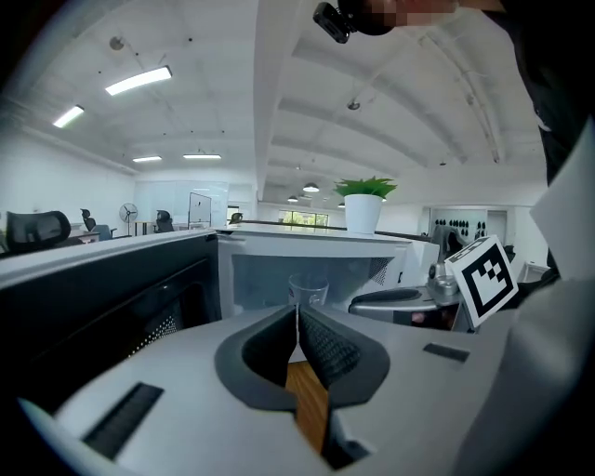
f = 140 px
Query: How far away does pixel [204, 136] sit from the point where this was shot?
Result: Around 12.1 ft
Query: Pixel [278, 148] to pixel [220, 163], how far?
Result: Around 8.1 ft
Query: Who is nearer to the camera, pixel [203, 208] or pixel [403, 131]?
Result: Pixel [403, 131]
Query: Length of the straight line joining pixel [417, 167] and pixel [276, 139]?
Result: Around 19.0 ft
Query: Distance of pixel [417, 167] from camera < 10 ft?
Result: No
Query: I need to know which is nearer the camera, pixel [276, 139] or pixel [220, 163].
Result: Pixel [276, 139]
